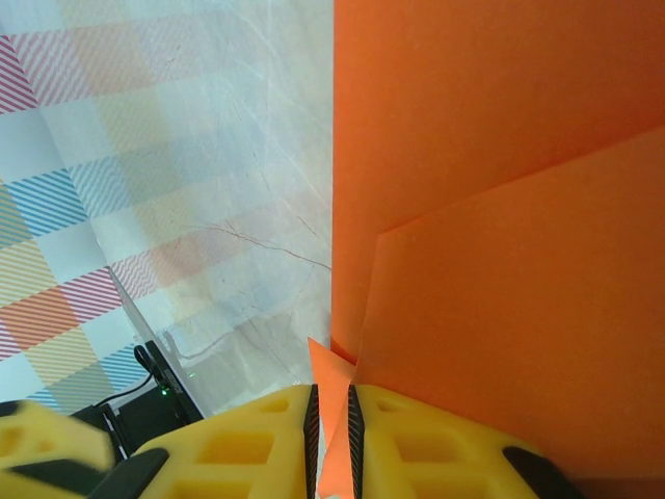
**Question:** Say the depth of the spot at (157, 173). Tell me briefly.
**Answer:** Relative to the camera, the spot at (157, 173) sits at a depth of 7.0 inches.

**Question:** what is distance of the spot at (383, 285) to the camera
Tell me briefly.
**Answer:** From the viewpoint of this photo, the spot at (383, 285) is 2.9 inches away.

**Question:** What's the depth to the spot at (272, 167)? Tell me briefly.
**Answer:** From where the picture was taken, the spot at (272, 167) is about 3.7 inches away.

